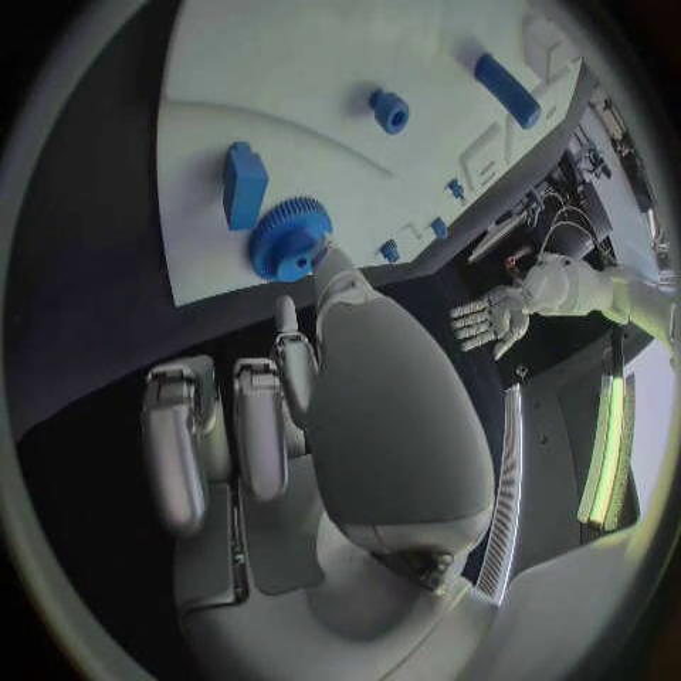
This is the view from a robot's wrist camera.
What distance separates the point at x=206, y=244 from the camera? I need it in cm.
Approx. 9.1 cm
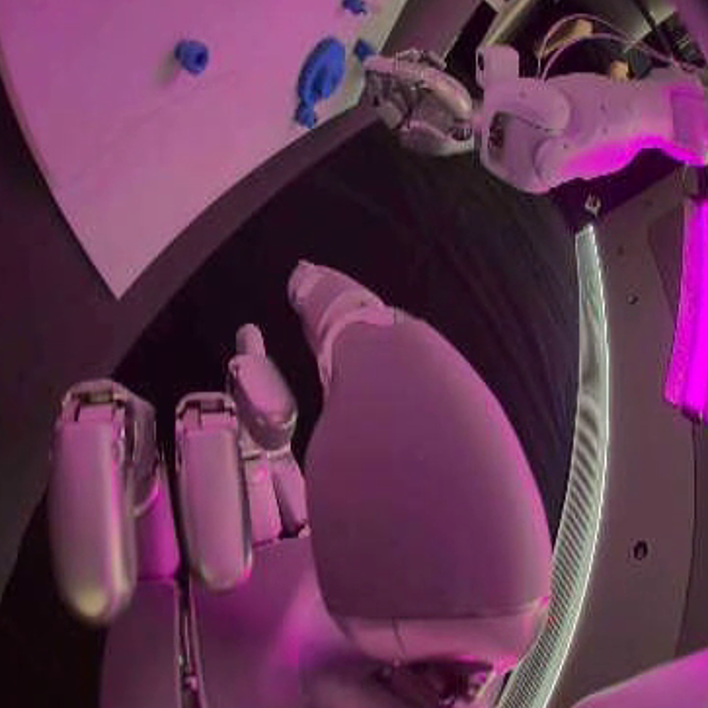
What distance separates the point at x=125, y=250 from the camera? I need it in cm.
Approx. 14.0 cm
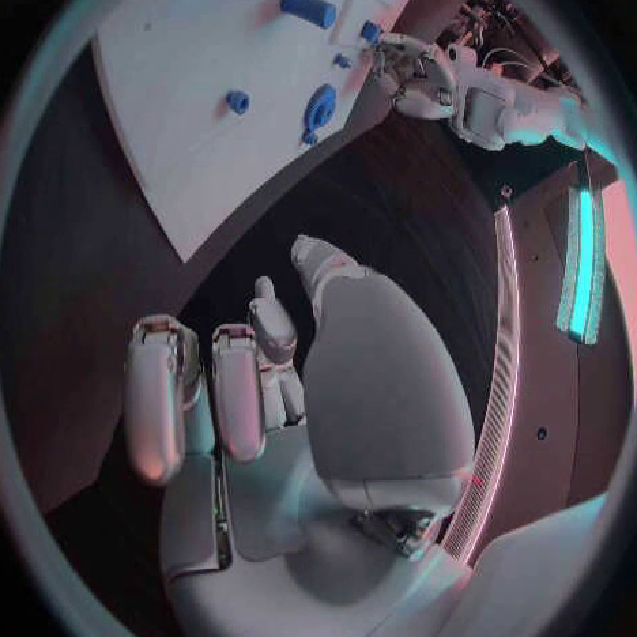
What distance separates the point at x=336, y=125 from the camera? I need it in cm.
Approx. 29.7 cm
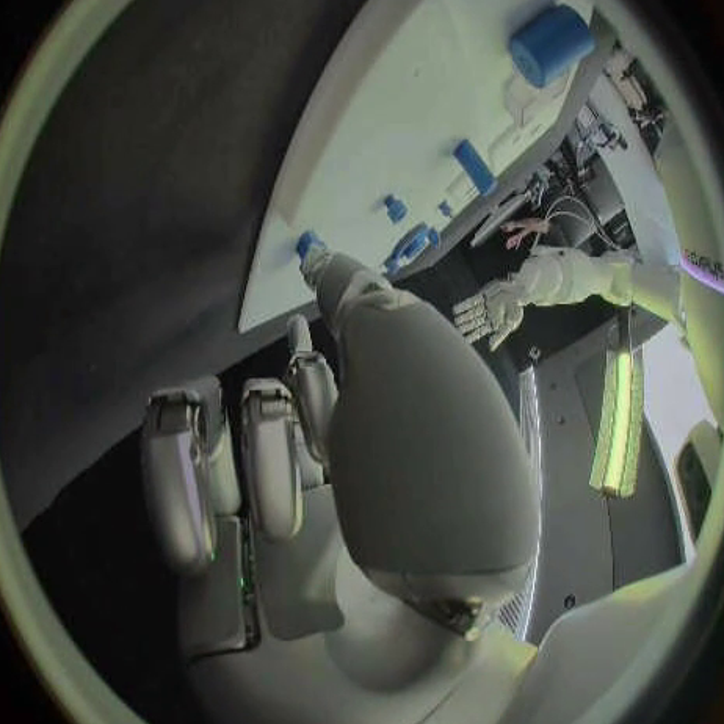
What distance separates the point at x=193, y=275 from the camera? I need it in cm.
Approx. 9.5 cm
